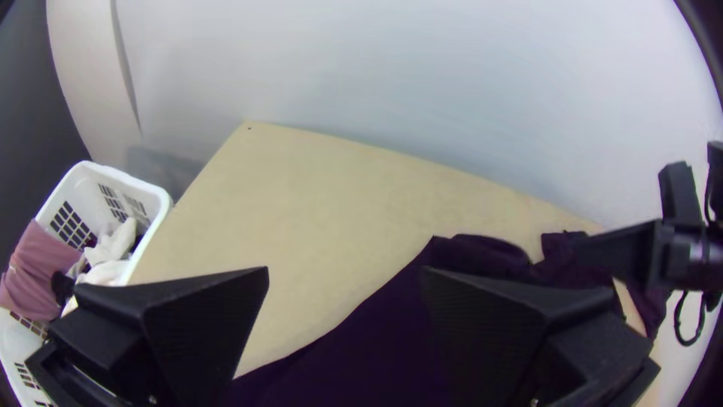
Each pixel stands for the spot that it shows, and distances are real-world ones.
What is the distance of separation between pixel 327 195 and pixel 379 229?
3.63 inches

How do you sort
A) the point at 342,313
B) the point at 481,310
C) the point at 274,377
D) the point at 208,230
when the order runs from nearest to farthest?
the point at 481,310 < the point at 274,377 < the point at 342,313 < the point at 208,230

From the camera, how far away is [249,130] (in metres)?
0.47

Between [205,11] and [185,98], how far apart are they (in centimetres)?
21.1

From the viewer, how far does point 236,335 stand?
0.08 meters

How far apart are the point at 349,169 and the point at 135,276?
0.37 m

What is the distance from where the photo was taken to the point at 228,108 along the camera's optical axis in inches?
18.61

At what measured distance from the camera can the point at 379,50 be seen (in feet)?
1.15

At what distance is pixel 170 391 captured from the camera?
4.3cm

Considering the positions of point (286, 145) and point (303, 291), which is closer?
point (303, 291)

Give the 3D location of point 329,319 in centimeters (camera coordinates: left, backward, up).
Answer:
(1.5, -26.8, -12.2)

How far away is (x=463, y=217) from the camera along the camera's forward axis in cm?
38.7

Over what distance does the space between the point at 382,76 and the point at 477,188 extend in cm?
26.4

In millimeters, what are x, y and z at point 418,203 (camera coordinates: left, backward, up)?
(-117, -393, 7)

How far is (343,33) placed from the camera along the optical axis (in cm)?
34.0

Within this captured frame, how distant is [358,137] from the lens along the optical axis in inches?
19.05

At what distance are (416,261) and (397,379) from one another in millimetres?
152

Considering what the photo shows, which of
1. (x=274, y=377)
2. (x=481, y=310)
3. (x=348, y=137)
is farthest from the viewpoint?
(x=348, y=137)

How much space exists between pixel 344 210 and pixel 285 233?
0.292 feet

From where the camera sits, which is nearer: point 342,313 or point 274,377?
point 274,377

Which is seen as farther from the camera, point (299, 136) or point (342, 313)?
point (299, 136)

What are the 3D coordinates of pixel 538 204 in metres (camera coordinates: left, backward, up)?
(-0.414, -0.440, 0.008)

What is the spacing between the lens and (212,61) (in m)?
0.40
